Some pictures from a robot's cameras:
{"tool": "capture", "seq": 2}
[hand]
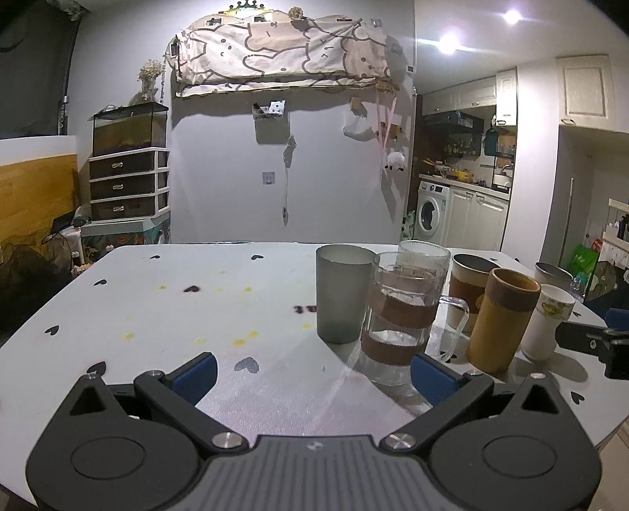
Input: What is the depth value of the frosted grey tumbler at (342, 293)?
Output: 335 mm
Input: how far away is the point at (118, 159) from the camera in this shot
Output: 879 mm
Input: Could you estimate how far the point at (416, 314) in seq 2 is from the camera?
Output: 260 mm
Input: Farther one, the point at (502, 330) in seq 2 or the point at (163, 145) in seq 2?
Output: the point at (163, 145) in seq 2
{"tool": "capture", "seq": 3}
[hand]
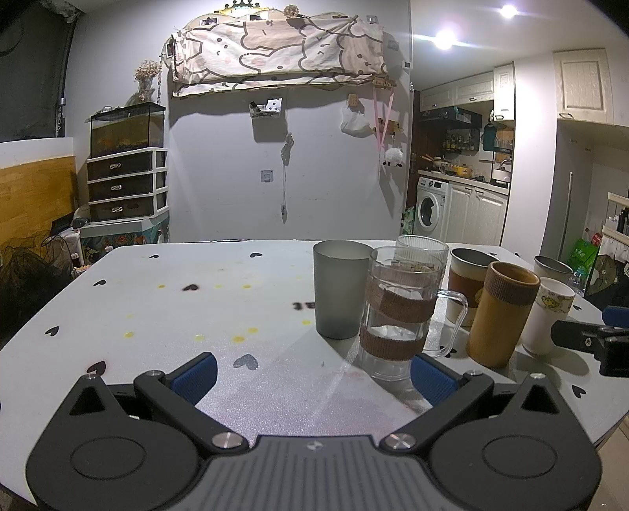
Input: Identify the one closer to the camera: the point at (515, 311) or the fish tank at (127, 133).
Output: the point at (515, 311)
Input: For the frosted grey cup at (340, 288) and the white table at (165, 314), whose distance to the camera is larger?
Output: the white table
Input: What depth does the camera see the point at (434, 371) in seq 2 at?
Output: 118 mm
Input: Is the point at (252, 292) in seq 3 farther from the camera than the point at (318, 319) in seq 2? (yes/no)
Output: yes
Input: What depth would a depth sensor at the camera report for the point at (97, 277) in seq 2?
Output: 501 mm
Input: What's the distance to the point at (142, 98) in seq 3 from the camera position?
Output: 881 mm
